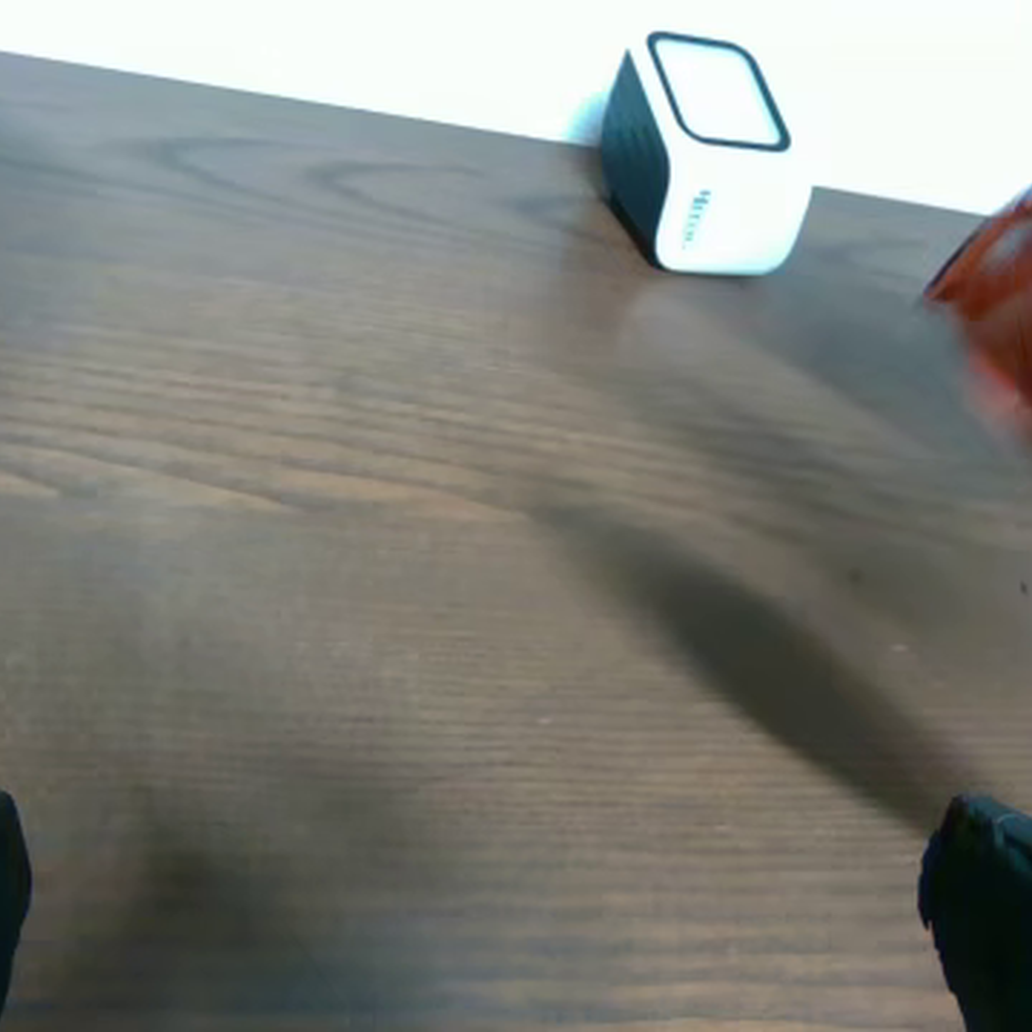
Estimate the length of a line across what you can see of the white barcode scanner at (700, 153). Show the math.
True size ≈ 10.8 cm
Edge pixels: (603, 153), (795, 153)
Apparent size = 795 − 603 = 192 px
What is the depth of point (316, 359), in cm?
38.2
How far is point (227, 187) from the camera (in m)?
0.468
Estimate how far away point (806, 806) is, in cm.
27.9
